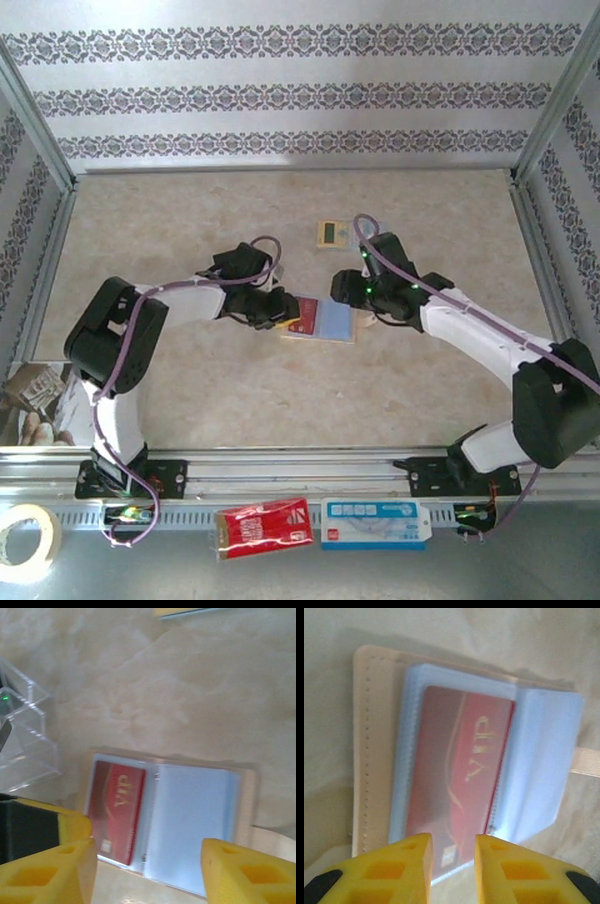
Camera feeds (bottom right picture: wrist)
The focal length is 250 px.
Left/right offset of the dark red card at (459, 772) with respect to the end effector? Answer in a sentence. The lateral shift required before the jaws line up with the dark red card at (459, 772) is 0.1 in to the right.
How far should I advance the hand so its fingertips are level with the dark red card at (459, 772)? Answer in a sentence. The approach-axis offset between the TCP and the dark red card at (459, 772) is 0.9 in.
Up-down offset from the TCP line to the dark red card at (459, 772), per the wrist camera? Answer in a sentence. In the gripper's frame, the dark red card at (459, 772) sits relative to its pointing line, up or down, at 0.8 in up.
